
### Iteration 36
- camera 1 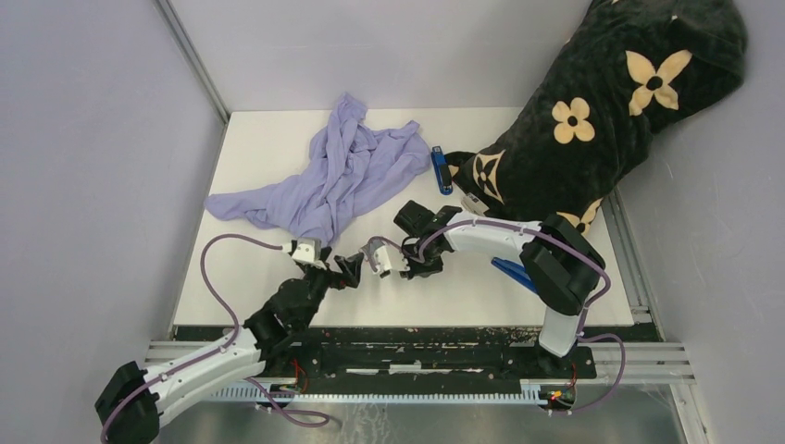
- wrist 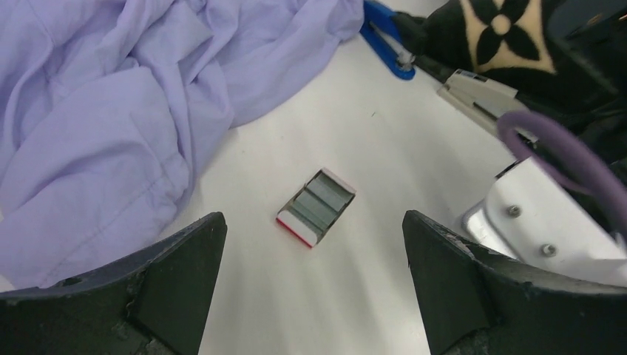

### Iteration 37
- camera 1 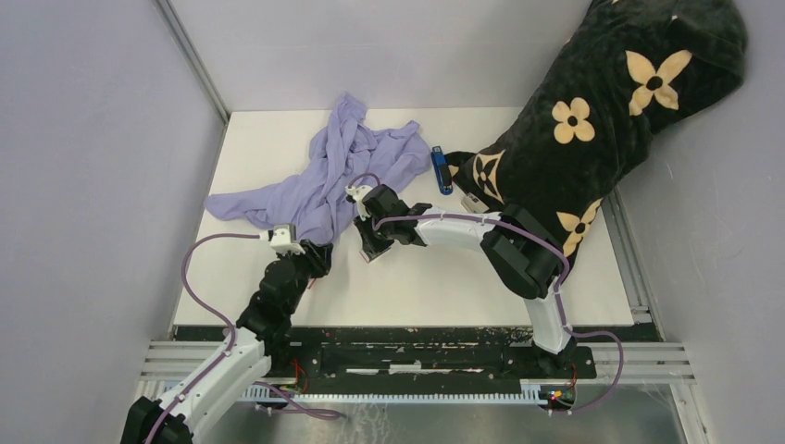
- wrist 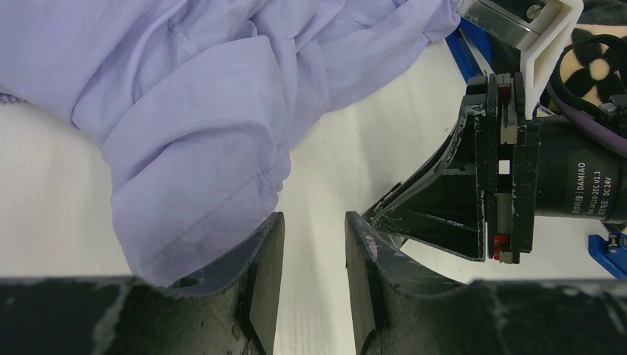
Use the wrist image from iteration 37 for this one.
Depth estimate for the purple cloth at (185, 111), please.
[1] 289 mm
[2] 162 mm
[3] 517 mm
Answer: [2] 162 mm
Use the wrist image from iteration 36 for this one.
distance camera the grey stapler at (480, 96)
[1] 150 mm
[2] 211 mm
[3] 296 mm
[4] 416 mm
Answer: [4] 416 mm
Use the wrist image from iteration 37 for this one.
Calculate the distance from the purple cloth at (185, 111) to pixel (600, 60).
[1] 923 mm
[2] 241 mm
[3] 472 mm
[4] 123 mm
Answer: [3] 472 mm
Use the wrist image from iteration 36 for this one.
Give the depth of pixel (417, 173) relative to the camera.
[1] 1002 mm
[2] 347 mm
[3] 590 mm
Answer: [2] 347 mm
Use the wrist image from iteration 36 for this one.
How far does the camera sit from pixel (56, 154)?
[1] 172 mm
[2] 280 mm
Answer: [1] 172 mm
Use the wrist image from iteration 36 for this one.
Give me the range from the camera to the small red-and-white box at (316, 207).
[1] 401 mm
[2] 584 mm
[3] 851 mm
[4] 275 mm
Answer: [4] 275 mm
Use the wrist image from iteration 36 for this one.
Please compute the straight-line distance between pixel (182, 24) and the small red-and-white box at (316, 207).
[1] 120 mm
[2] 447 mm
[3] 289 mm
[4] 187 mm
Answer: [4] 187 mm
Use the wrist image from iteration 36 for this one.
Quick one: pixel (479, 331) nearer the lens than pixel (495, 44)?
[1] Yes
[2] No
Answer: [1] Yes
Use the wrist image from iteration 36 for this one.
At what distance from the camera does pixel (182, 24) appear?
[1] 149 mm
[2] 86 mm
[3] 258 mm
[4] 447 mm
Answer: [3] 258 mm
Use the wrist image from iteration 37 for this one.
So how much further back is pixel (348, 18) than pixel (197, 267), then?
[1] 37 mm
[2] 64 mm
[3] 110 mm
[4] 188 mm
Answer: [4] 188 mm
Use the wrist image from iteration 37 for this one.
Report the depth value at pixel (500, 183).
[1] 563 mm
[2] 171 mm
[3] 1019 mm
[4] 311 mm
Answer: [2] 171 mm
